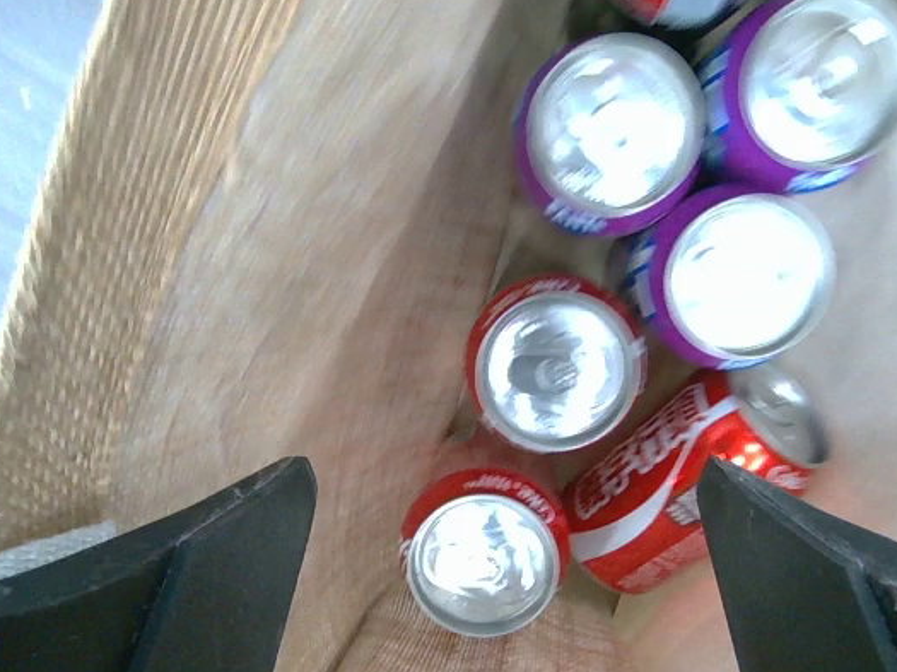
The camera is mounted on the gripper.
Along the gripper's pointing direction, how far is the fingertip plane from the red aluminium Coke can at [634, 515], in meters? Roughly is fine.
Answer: ~0.06 meters
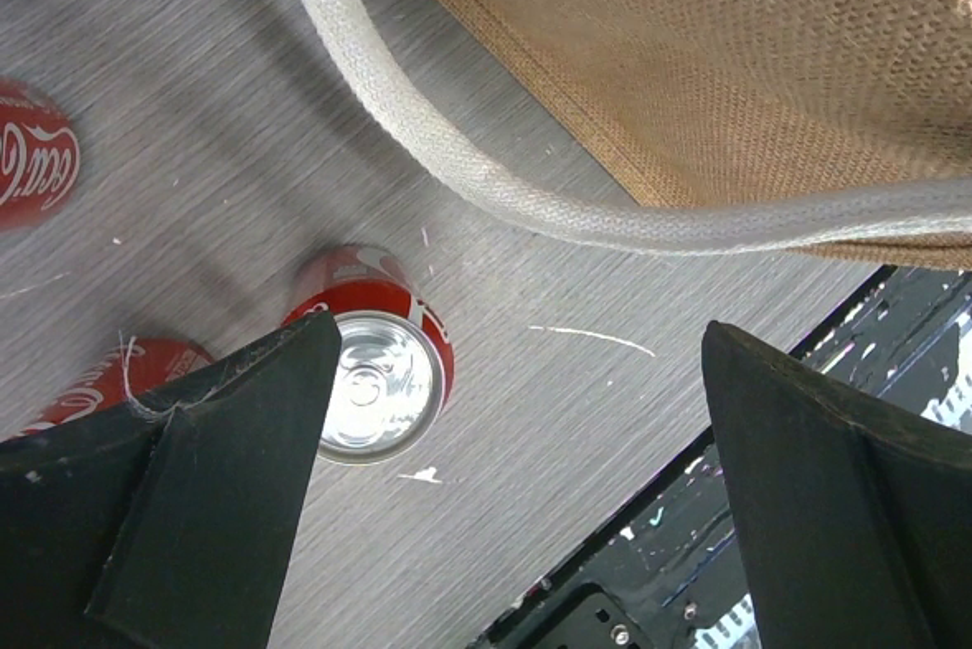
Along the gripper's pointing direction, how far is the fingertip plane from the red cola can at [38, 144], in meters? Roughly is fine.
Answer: ~0.10 meters
